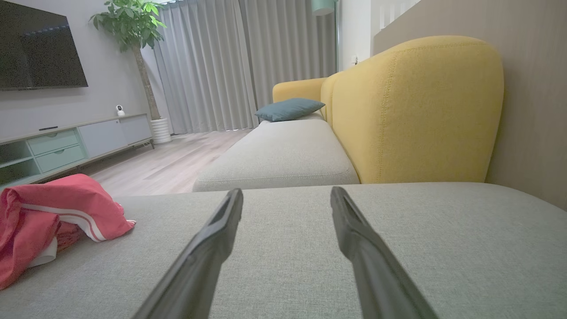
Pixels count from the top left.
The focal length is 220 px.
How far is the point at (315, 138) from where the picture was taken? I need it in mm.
Approximately 1004 mm.
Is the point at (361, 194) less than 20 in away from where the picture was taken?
Yes.
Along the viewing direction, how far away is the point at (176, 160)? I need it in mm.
Approximately 2322 mm.
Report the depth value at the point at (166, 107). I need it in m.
Approximately 3.896 m.
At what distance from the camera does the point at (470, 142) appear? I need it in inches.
Approximately 20.7 in.
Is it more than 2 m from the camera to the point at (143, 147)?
Yes.
